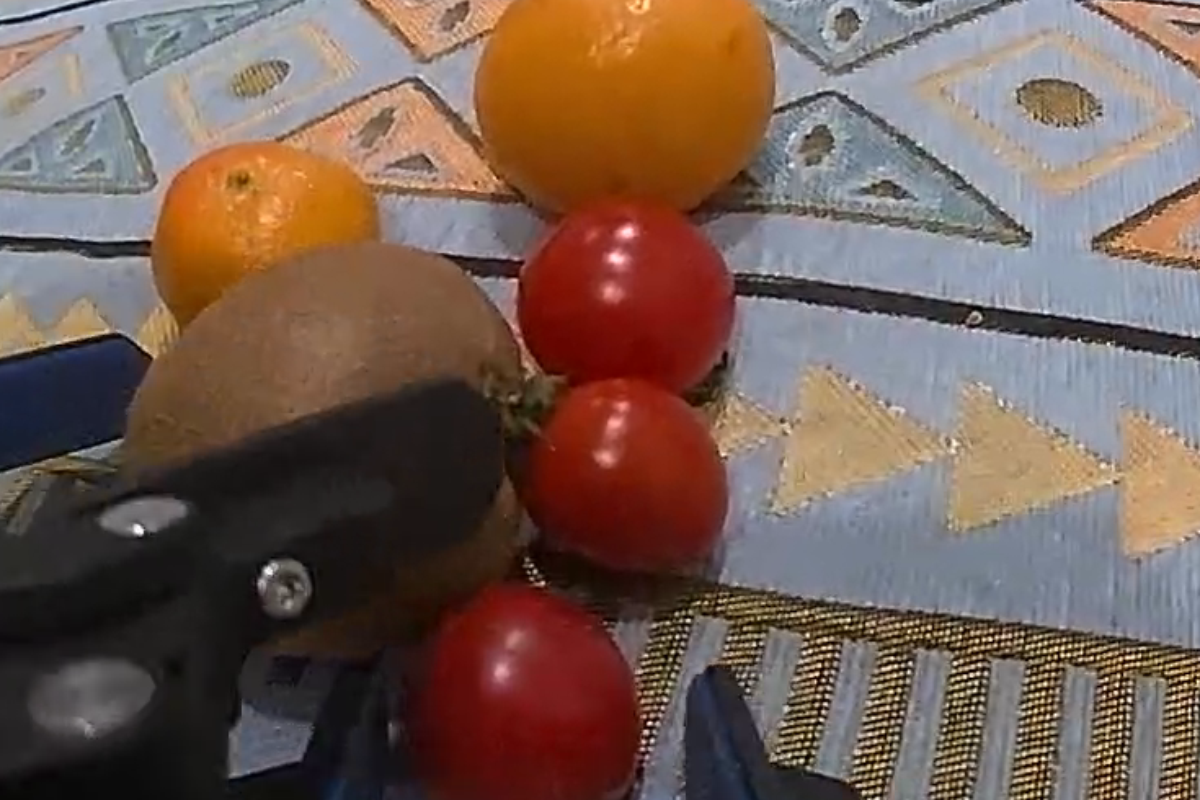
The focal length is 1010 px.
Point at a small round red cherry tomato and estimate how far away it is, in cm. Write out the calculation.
Location: (624, 484)
Edges: (534, 443), (725, 507)
Size in pixels = √((725 - 534)² + (507 - 443)²) = 201 px
Actual size ≈ 2.7 cm
Depth = focal length × actual size / size in pixels = 1010 × 2.7 / 201 = 13.6 cm
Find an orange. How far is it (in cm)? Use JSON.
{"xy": [624, 79], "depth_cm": 16.1}
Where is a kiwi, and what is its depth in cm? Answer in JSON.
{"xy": [343, 322], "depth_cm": 12.6}
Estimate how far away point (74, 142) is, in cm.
26.1
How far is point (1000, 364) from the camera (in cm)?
15.2
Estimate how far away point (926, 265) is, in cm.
16.8
